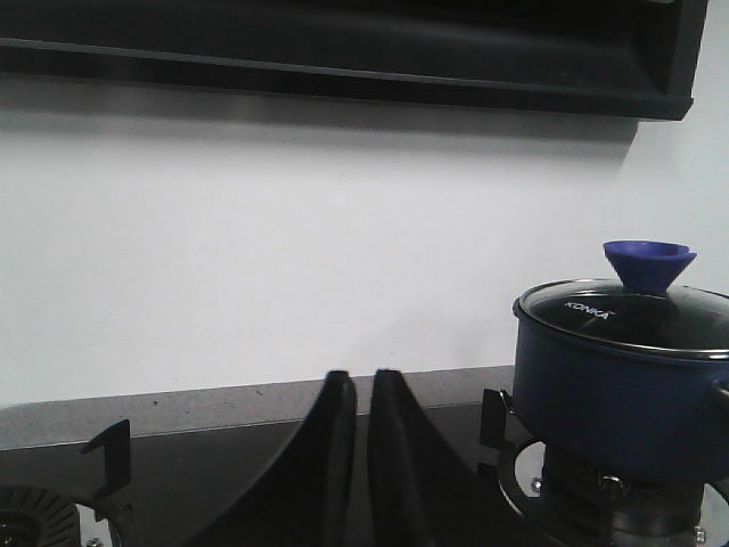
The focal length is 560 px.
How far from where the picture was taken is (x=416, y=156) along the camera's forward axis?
0.61 meters

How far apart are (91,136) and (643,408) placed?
1.614 feet

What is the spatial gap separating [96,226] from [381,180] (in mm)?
285

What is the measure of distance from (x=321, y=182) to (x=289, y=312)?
143 mm

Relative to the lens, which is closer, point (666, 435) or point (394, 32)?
point (666, 435)

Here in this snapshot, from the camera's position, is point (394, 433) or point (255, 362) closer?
point (394, 433)

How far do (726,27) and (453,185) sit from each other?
1.322ft

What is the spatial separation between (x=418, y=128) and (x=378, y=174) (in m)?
0.07

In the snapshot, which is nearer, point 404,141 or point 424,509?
point 424,509

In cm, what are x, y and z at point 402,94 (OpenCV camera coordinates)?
(3.5, -14.7, 52.9)

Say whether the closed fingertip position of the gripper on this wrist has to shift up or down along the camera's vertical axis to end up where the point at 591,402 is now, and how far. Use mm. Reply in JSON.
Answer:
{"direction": "down", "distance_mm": 60}

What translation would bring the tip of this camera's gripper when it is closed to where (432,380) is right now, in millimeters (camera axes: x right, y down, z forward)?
(77, 114, 526)

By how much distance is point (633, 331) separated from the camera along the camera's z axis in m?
0.34

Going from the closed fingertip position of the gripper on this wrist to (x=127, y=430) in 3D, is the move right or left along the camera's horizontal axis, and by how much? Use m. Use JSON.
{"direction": "left", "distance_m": 0.162}

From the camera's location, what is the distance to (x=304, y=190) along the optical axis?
1.915 ft

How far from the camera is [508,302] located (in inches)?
26.84

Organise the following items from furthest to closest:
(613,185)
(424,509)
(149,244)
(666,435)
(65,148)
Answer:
(613,185), (149,244), (65,148), (666,435), (424,509)

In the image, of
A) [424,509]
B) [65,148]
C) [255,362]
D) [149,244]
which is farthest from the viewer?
[255,362]

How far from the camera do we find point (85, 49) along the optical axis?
43.2 centimetres

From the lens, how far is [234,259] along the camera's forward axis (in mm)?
576

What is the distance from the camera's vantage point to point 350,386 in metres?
0.10

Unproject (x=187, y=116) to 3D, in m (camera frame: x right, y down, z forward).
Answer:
(-0.169, -0.128, 0.537)

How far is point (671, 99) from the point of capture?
607 millimetres

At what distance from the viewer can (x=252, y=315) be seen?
592 mm

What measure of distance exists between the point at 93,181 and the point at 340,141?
0.782 feet

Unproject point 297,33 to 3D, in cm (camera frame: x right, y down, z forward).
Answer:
(-6.1, -19.8, 51.4)

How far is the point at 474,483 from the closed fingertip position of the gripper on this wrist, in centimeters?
4.5
